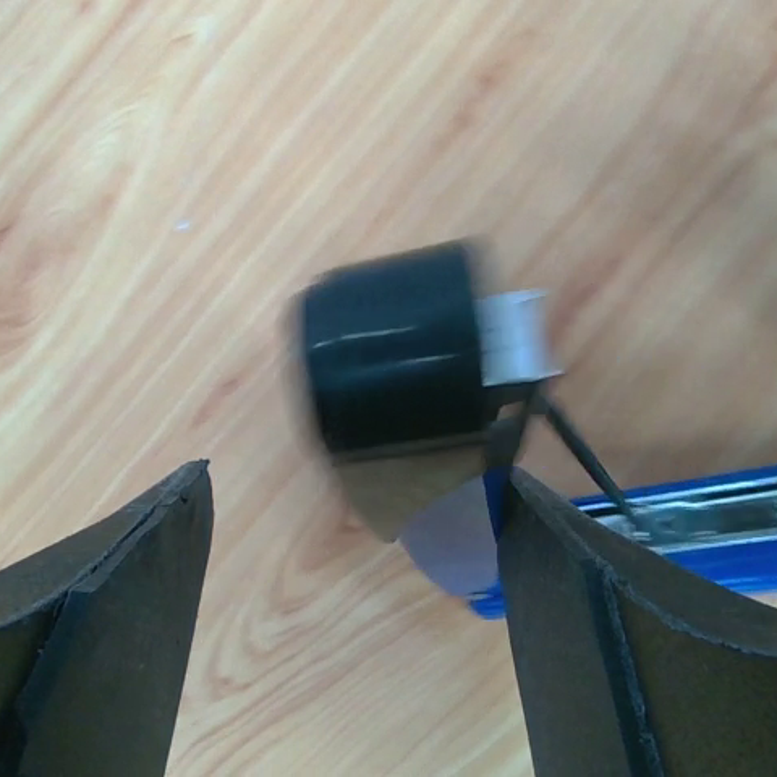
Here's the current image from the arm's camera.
Ignoring sideways offset, the blue stapler seen at 776,518 is ahead of the fingertips along the gripper's pointing direction by 1.0 centimeters.
Compared with the fingertips, the blue stapler seen at 776,518 sits off to the side by 11.2 centimeters to the right.
